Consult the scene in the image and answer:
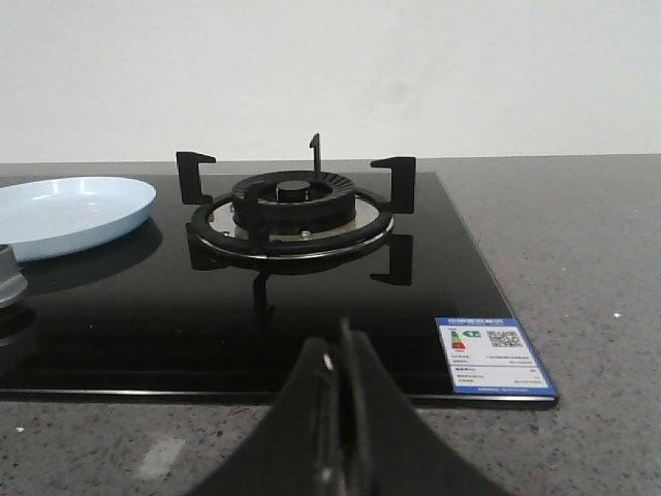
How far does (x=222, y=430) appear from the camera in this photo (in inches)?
9.04

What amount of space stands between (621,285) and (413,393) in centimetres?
19.8

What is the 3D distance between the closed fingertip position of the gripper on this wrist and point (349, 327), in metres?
0.178

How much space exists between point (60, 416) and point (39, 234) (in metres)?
0.252

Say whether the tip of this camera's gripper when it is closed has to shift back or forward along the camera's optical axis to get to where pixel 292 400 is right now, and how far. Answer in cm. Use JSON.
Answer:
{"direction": "back", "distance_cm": 3.1}

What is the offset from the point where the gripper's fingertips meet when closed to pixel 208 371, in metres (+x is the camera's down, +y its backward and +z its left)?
(0.037, -0.144, 0.064)

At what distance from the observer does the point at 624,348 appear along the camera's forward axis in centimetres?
28.1

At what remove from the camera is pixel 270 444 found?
7.3cm

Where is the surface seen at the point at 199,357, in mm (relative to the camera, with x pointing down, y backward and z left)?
(64, -271, 68)

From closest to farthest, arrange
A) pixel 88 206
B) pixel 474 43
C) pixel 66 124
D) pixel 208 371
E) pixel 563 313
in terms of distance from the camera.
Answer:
pixel 208 371 → pixel 563 313 → pixel 88 206 → pixel 474 43 → pixel 66 124

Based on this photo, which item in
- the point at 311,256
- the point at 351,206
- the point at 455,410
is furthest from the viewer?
the point at 351,206

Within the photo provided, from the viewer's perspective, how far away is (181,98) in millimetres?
704

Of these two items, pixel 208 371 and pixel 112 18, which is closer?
pixel 208 371

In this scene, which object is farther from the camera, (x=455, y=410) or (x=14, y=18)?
(x=14, y=18)

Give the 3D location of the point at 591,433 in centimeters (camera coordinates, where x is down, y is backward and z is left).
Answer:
(8.6, -22.3, -11.5)

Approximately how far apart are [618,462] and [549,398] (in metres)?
0.035

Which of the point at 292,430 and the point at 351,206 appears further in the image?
the point at 351,206

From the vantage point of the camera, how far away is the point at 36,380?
10.17 inches

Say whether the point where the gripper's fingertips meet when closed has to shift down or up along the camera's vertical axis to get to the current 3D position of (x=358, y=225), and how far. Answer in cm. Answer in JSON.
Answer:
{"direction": "up", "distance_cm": 4.0}

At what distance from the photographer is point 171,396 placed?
0.246 m

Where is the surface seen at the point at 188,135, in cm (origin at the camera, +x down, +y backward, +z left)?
(-14.2, -72.4, 19.7)

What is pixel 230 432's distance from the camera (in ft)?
0.749

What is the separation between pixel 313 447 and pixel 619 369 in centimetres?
24.8

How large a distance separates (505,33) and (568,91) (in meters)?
0.116

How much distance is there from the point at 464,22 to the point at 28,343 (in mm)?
595

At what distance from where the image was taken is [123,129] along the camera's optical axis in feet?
2.379

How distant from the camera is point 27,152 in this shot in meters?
0.747
